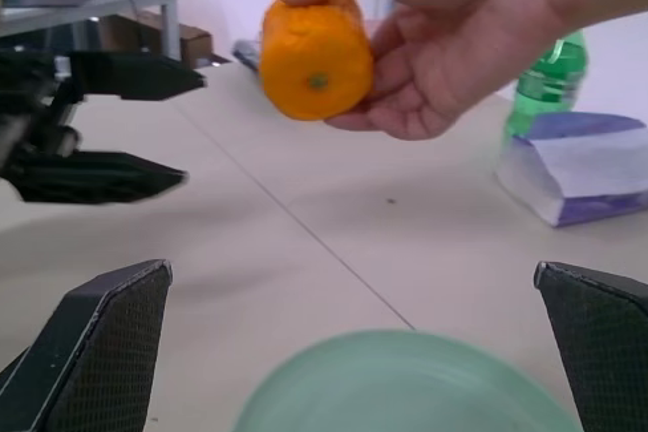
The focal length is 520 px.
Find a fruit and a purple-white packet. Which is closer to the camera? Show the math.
Fruit: pixel (316, 56), depth: about 25.8 cm
Purple-white packet: pixel (586, 166), depth: about 47.7 cm
Comparison: 25.8 < 47.7
Closer to the camera: fruit
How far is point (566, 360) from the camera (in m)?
0.10
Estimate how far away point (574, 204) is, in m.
0.48
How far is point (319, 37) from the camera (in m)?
0.25
